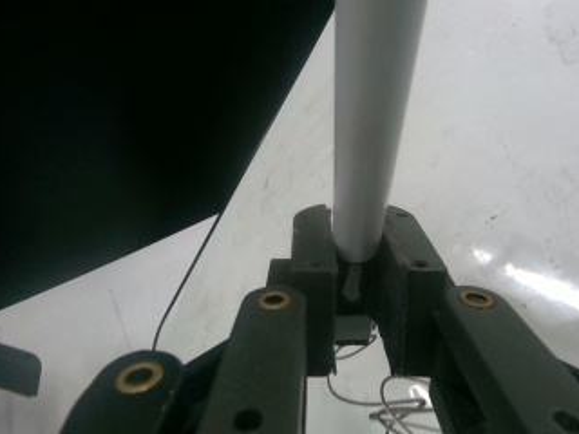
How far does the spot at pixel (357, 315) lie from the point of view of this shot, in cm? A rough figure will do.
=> approx. 9 cm
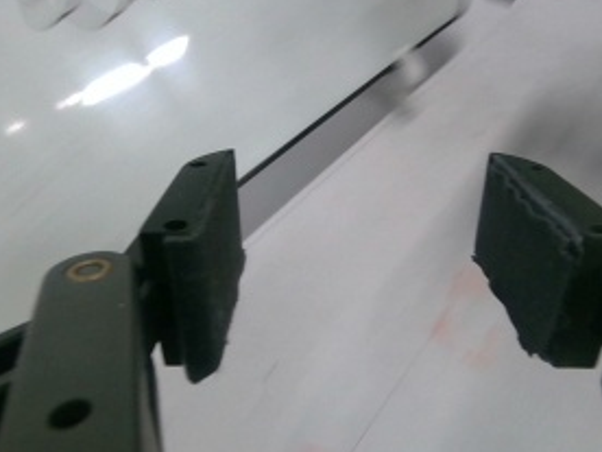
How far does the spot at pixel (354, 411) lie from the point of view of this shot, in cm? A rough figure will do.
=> approx. 19 cm
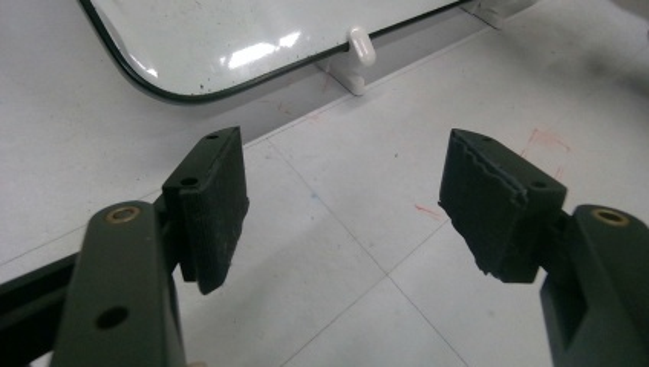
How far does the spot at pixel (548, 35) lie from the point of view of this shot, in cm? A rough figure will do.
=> approx. 30 cm
